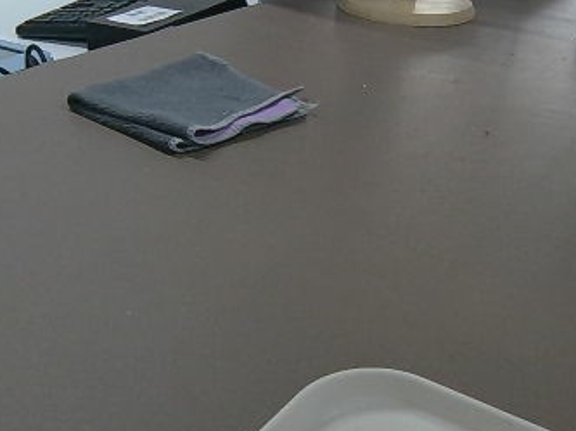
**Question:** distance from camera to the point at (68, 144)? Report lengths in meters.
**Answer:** The range from the camera to the point at (68, 144) is 0.521 meters.

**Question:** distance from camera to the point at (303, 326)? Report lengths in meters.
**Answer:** The range from the camera to the point at (303, 326) is 0.351 meters.

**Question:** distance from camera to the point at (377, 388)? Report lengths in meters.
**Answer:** The range from the camera to the point at (377, 388) is 0.302 meters.

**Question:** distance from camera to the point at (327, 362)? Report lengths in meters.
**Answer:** The range from the camera to the point at (327, 362) is 0.330 meters.

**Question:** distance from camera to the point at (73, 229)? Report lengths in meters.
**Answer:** The range from the camera to the point at (73, 229) is 0.424 meters.

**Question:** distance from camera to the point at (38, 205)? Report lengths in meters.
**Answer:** The range from the camera to the point at (38, 205) is 0.447 meters.

